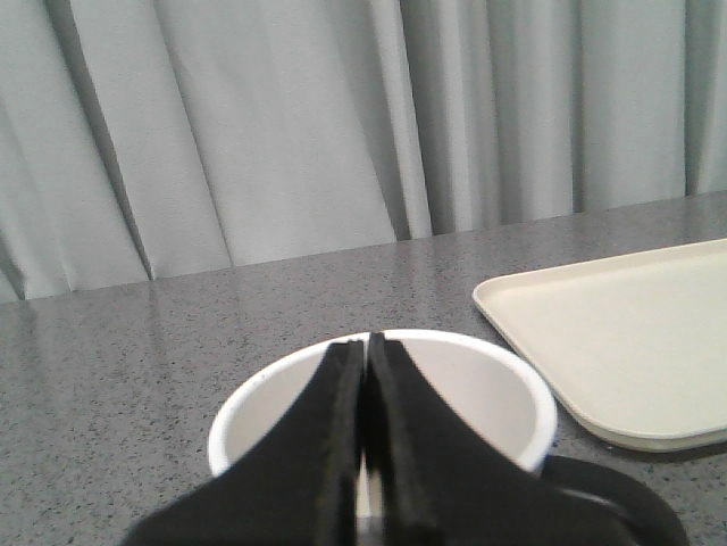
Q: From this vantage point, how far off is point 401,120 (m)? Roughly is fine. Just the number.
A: 0.62
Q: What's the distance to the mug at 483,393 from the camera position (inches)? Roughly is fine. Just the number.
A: 7
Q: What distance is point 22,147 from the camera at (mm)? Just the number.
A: 572
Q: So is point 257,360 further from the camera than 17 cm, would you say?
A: yes
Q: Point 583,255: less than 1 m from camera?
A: yes
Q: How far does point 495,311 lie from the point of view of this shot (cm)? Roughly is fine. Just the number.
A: 41
